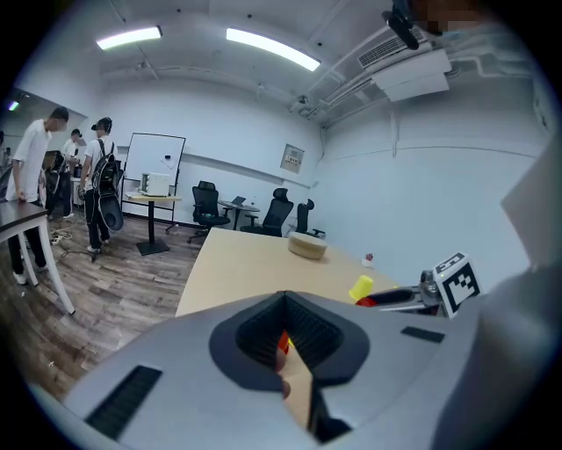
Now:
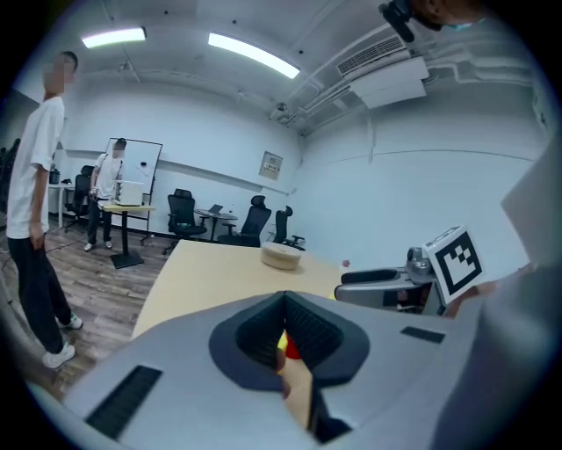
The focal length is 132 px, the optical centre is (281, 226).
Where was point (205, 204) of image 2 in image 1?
[228, 196]
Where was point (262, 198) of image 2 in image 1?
[285, 190]
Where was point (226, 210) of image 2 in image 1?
[248, 202]
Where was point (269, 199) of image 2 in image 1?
[291, 192]
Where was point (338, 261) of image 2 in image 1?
[361, 255]
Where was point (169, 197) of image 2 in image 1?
[194, 188]
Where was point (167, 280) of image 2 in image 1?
[205, 264]
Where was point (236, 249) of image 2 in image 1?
[266, 238]
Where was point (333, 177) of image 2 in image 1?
[356, 170]
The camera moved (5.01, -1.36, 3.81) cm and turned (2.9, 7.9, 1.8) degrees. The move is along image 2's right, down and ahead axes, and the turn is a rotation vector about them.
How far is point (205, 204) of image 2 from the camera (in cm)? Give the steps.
In image 1: (228, 196)
Lens distortion: too large to triangulate
Depth ≈ 242.4 cm
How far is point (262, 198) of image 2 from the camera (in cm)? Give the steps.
In image 1: (285, 190)
Lens distortion: small
Without the rotation = (285, 190) rotated by (-2.9, -7.9, -1.8) degrees = (266, 197)
Parallax in x = 266 - 262 = 4 px, too small to triangulate
Depth ≈ 196.2 cm
